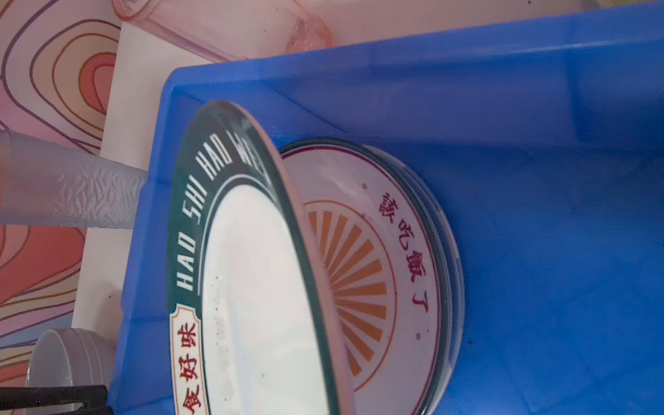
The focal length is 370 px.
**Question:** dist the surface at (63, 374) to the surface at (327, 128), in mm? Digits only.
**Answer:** 463

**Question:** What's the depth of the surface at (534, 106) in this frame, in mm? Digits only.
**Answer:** 158

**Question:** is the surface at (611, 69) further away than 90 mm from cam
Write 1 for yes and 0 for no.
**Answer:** 1

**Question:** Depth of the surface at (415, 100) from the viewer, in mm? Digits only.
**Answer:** 185

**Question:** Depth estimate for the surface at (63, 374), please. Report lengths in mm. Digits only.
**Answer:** 470

